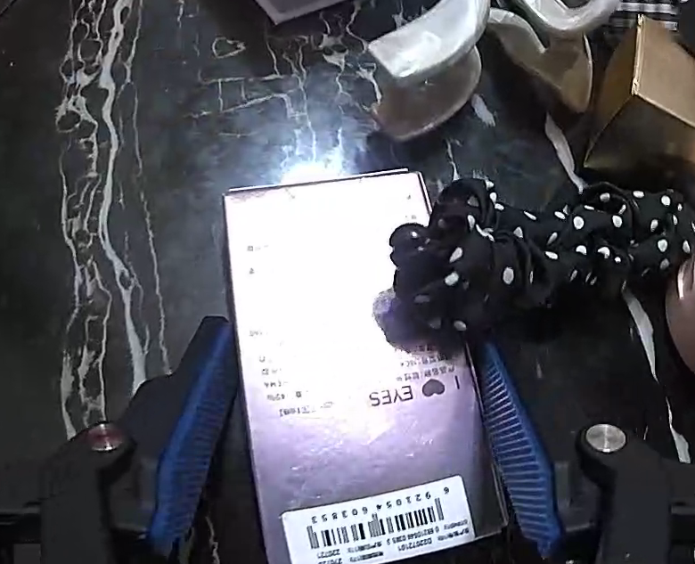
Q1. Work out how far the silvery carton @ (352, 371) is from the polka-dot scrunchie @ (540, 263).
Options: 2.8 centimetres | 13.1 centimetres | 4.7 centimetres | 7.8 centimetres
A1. 4.7 centimetres

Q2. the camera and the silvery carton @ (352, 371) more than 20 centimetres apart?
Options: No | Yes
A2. No

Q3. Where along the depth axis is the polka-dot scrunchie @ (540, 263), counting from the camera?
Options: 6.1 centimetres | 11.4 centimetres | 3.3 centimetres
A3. 11.4 centimetres

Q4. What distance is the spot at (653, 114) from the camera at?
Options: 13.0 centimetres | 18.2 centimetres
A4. 13.0 centimetres

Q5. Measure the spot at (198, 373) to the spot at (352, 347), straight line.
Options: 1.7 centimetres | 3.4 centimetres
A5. 3.4 centimetres

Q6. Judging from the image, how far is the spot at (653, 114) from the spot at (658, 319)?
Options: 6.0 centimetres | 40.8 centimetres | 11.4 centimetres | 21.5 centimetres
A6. 6.0 centimetres

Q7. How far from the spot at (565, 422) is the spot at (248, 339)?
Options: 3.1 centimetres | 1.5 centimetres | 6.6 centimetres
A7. 6.6 centimetres

